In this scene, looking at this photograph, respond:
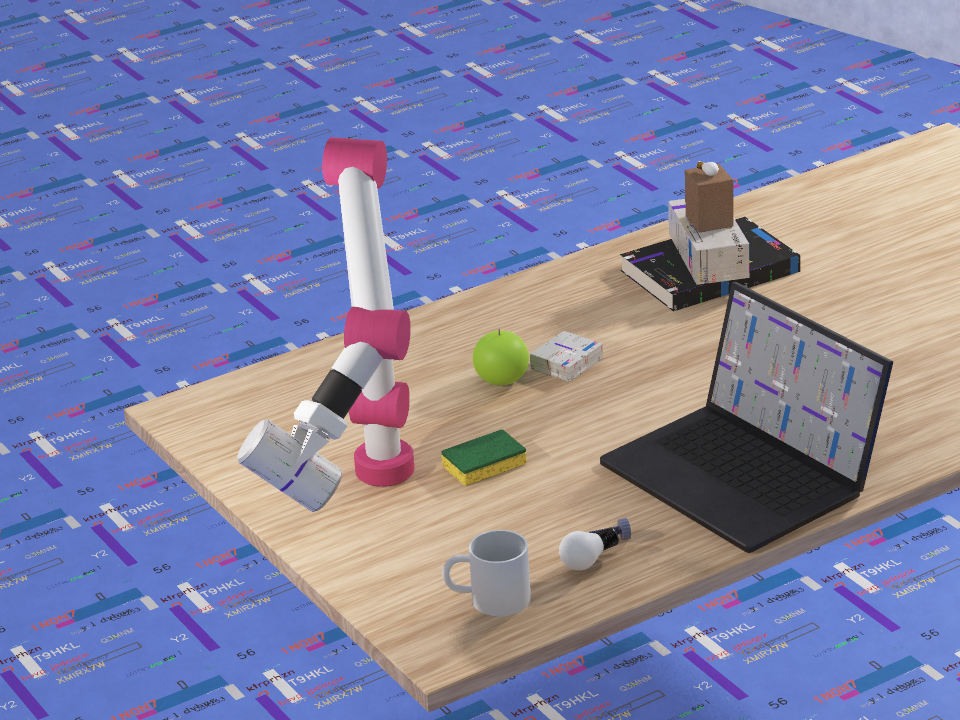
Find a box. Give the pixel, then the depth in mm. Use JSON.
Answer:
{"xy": [566, 356], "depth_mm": 4109}

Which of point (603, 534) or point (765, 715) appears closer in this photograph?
point (603, 534)

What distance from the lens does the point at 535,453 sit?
3.928 meters

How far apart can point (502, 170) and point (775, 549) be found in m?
3.207

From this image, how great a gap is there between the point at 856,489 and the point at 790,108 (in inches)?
131.89

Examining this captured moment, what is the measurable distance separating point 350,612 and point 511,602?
21.4cm

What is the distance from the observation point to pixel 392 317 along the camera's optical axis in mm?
3499

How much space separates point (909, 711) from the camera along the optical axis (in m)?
4.839

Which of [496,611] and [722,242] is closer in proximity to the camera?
[496,611]

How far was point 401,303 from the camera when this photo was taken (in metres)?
6.232

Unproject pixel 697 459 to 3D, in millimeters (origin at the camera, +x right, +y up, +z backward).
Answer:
(305, -140, -3867)

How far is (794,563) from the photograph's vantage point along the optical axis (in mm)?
5253

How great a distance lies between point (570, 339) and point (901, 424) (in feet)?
1.726

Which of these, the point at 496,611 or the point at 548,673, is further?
the point at 548,673

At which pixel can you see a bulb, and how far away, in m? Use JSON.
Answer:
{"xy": [585, 547], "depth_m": 3.637}

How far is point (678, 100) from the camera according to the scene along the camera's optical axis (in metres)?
7.096

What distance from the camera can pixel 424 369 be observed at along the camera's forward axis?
4152 millimetres

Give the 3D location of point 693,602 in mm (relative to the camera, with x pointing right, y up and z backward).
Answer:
(400, -454, -5160)

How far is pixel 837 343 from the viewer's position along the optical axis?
3784 mm
